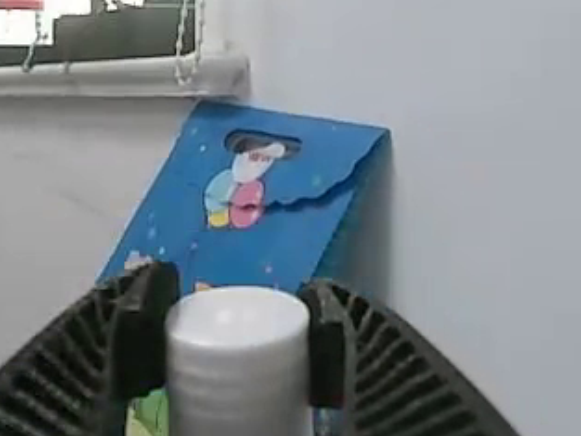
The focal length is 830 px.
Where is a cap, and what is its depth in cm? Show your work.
Location: (238, 340)
Opposite edges: (167, 393), (307, 389)
Size in the image = √((307 − 167)² + (393 − 389)²) = 140 px
Physical size ≈ 1.9 cm
Depth = focal length × physical size ÷ size in the image = 830 × 1.9 ÷ 140 = 11.3 cm
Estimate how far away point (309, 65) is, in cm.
59.3
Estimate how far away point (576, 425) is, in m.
0.466
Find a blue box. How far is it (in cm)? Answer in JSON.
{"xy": [257, 205], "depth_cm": 56.3}
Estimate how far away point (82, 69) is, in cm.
71.9
